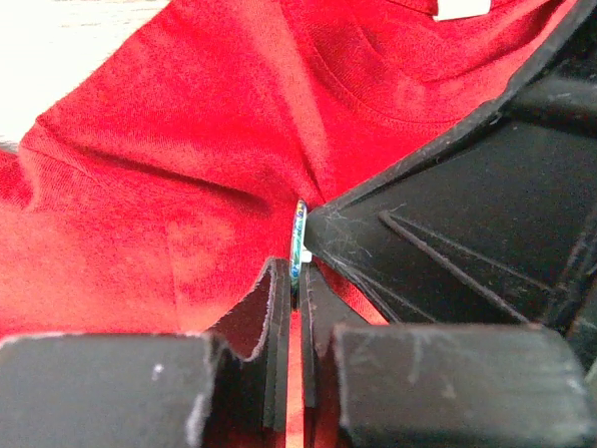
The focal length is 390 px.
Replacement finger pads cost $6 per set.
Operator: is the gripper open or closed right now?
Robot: Closed, or very nearly
Operator: So is the spot at (154, 367) further from the camera than 0.02 metres, would you say? Yes or no?
Robot: yes
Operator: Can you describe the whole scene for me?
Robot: A red garment is spread out on a pale surface, with a rounded neckline and a white tag near the top. Black gripper fingers come in from the bottom of the view, with a thin, shiny, multicoloured item between their tips. A large black part with raised ribs covers much of the right side.
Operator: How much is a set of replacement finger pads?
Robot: A set costs $6.
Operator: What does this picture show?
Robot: A wrist-camera view of black gripper fingers over a red garment lying on a pale surface.
